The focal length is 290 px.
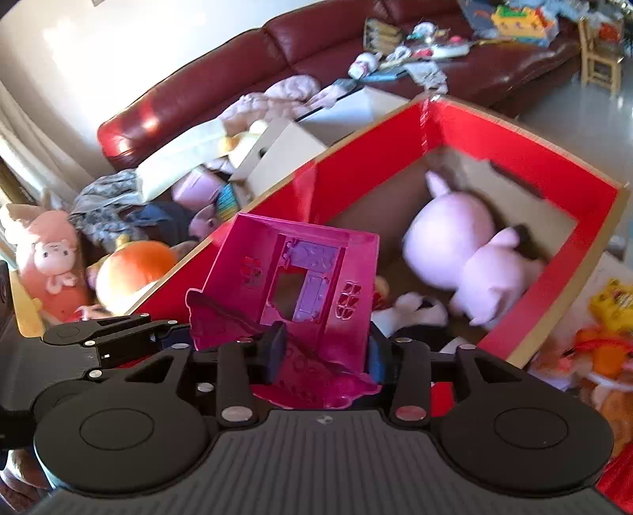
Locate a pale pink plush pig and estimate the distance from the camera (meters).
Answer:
[467,253], 0.325 meters

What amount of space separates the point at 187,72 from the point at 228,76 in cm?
19.1

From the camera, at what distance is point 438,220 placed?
351 millimetres

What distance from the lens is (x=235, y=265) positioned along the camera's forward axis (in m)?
0.164

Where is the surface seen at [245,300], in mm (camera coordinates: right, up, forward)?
(-45, -25, 162)

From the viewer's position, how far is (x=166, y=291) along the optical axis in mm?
291

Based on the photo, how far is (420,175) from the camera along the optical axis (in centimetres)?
37.2

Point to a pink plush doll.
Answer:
[47,258]

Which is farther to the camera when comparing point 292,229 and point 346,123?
point 346,123

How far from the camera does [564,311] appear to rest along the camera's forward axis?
0.133m

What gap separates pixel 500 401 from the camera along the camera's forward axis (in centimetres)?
5.5

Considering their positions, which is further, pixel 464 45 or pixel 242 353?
pixel 464 45

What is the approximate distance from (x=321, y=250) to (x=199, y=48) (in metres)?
1.487

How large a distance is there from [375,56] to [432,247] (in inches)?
47.23

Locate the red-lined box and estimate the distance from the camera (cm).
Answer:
[533,166], 23.7 cm

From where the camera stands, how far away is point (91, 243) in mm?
660

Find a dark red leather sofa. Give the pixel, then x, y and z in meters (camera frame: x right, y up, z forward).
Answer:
(316, 43), at (-0.040, 1.012, 1.149)

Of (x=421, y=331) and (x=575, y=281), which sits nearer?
(x=575, y=281)

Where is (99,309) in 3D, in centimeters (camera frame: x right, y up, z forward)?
(-46.5, -10.8, 47.5)

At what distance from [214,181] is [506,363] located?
2.817 ft

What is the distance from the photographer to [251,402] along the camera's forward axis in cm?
6.0

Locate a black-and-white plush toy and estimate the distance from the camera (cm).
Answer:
(415, 312), 34.3 cm

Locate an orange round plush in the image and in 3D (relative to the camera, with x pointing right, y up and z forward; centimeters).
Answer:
(134, 269), at (-36.1, -2.5, 48.0)
